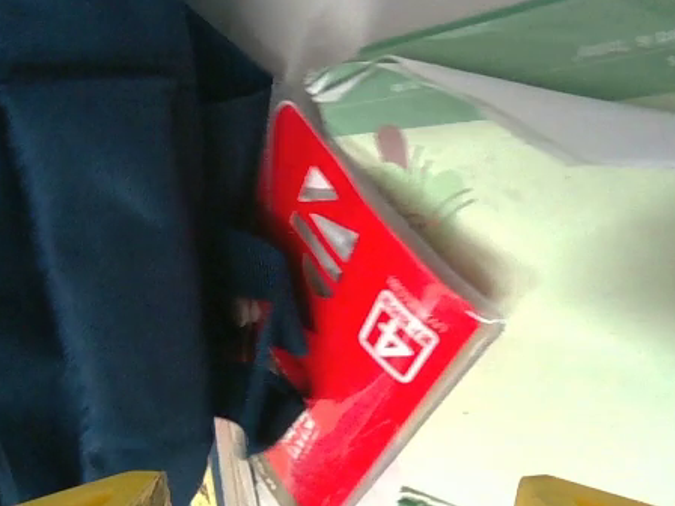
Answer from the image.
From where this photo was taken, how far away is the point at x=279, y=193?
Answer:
164 millimeters
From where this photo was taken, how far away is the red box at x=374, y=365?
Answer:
154 millimeters
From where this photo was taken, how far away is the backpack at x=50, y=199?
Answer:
133 millimeters
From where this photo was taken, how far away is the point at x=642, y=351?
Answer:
112 millimeters
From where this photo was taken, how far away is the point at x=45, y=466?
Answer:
150 millimeters
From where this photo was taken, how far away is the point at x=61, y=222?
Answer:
134 millimeters
